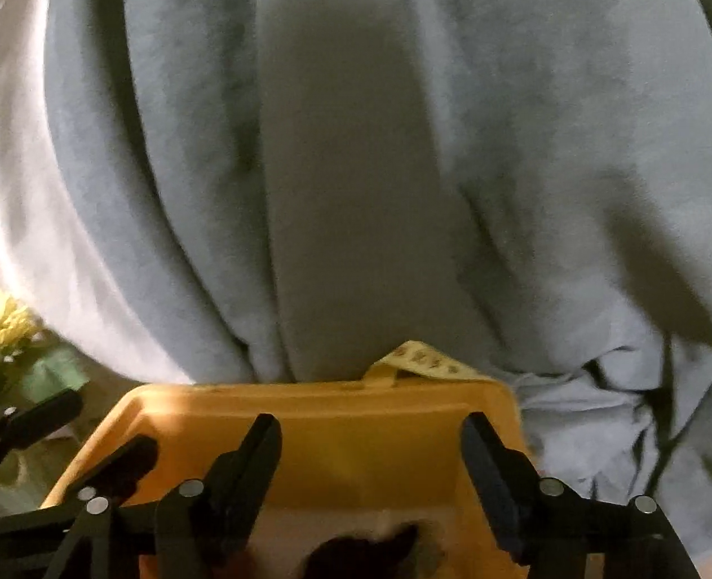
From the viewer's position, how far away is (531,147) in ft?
0.549

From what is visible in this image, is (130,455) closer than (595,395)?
Yes

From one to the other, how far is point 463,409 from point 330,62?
221mm

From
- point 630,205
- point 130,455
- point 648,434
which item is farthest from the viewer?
point 648,434

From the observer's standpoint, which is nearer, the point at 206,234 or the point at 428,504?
the point at 206,234

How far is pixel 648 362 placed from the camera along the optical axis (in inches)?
7.93

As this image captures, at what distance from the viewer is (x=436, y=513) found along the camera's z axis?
0.245m

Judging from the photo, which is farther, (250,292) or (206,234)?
(250,292)

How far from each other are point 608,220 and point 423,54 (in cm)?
14.4

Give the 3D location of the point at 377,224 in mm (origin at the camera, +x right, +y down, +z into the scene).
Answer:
(12, -36, 190)

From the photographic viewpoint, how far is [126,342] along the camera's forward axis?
0.325 metres

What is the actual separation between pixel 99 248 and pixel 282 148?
17.7 cm

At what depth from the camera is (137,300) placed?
247 mm

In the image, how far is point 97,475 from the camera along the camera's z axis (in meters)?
0.089

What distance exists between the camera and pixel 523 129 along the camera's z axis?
16.8 cm

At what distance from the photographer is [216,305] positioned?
0.255 metres

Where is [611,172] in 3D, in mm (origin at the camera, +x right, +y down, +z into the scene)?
(127, -63, 134)

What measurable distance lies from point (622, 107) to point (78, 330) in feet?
1.588

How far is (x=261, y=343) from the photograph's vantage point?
26.7 centimetres

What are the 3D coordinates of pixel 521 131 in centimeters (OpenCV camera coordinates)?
(9.3, -9.4, 17.0)

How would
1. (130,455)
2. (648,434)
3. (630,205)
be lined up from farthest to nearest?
(648,434), (630,205), (130,455)

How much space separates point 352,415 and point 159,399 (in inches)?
6.13

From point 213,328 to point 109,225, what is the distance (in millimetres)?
118
